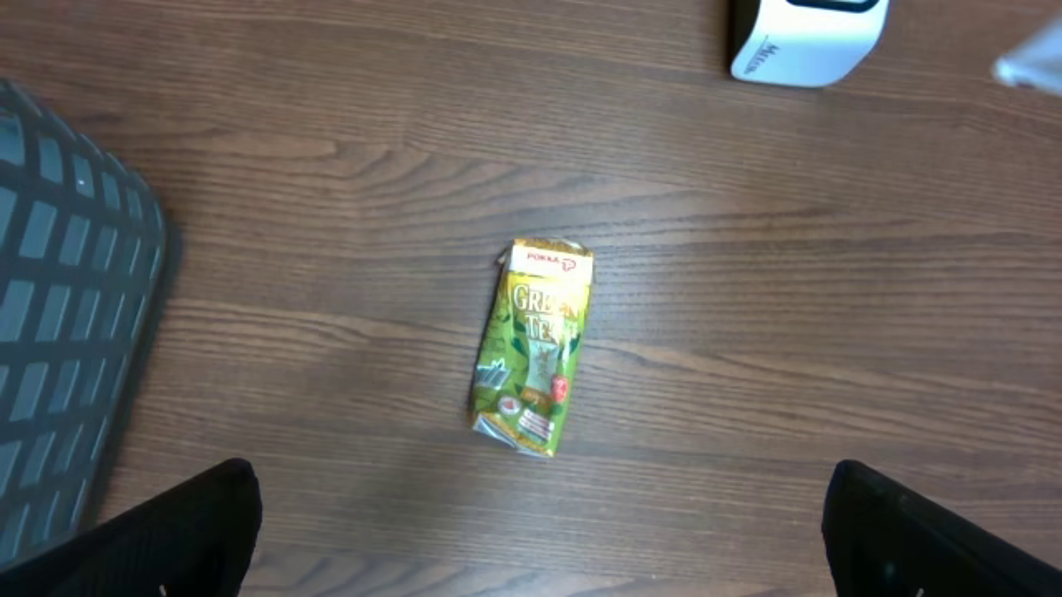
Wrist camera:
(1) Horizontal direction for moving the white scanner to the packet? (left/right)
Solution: Left
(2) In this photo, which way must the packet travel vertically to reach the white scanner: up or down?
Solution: Up
